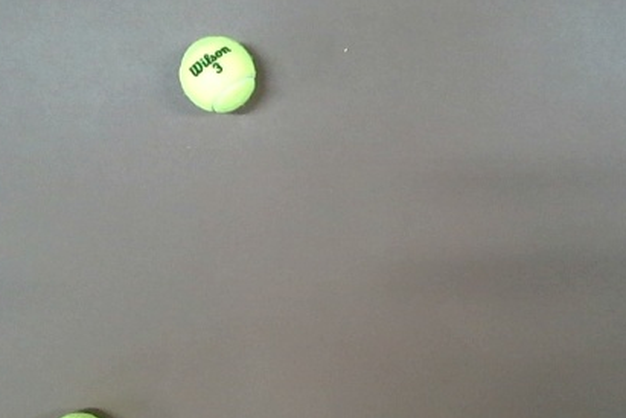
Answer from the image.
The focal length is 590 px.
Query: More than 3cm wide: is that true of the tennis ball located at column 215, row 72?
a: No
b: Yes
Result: b
